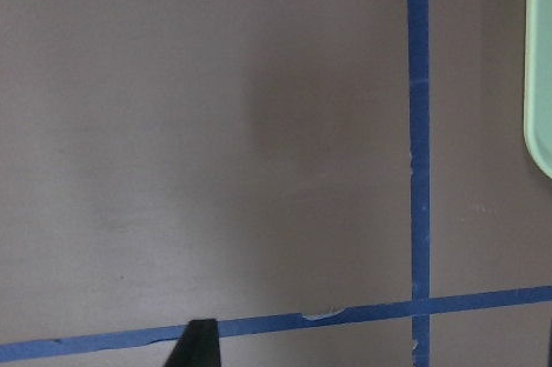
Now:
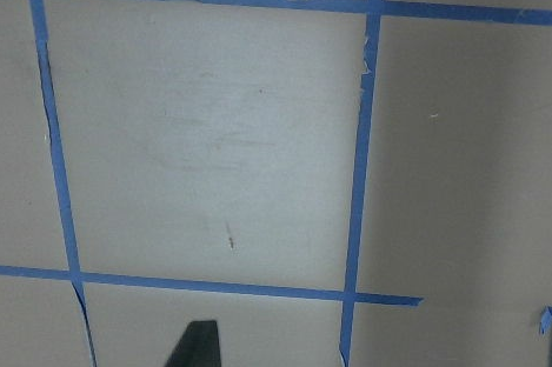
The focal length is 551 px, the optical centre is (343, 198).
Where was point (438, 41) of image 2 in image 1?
[502, 330]
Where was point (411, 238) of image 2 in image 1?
out of view
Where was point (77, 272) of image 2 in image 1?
out of view
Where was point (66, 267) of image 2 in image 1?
out of view
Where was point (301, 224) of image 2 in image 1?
out of view
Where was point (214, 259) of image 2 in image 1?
out of view
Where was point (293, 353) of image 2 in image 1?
out of view
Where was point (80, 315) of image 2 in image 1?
out of view
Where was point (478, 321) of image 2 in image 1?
out of view
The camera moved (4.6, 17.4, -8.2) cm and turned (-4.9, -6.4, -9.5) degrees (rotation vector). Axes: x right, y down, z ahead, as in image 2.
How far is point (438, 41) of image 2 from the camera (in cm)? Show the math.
Same point in image 1: (502, 330)
Lens distortion: small
Corrected for the turn = (502, 330) rotated by (4.9, 6.4, 9.5) degrees = (546, 315)
Disparity in y = 315 - 41 = 274 px
Pixels from centre = 315 - 198 = 117 px
Depth = (focal length * move down - pixels from centre * move ahead) / disparity = (551 * 17.4 - 117 * (-8.2)) / 274 = (9587.4 - (-959.4)) / 274 = 10546.8 / 274 = 38.5 cm
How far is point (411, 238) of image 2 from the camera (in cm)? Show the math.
Same point in image 1: out of view, so can't triangulate
Depth by eye ≈ 44.7 cm
